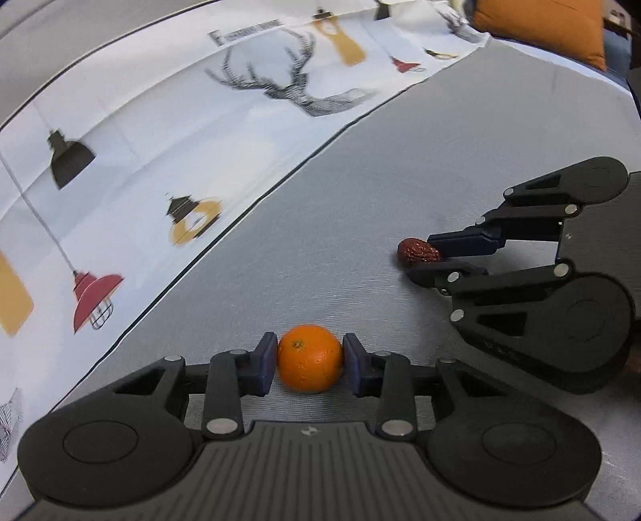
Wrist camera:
Say the depth of the grey table located at (360, 180). Report lengths in metres. A rough figure will do. Return JSON.
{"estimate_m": 0.25}
In this photo, does the date located at (418, 251) lie less than 0.4 meters from the point the shot was taken from? Return JSON.
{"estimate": true}
Camera-to-spot at (507, 369) range? Report lengths in metres. A rough figure will do. Return JSON.
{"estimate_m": 0.12}
